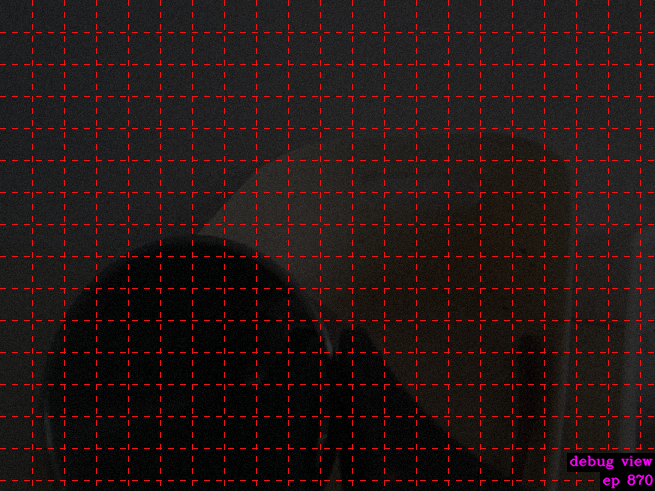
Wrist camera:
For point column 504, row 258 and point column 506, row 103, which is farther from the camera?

Point column 504, row 258.

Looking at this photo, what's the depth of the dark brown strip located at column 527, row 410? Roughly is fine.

~11 inches.

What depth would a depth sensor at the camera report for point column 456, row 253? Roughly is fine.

~13 inches.

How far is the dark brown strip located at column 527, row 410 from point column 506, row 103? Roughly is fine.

~7 inches.

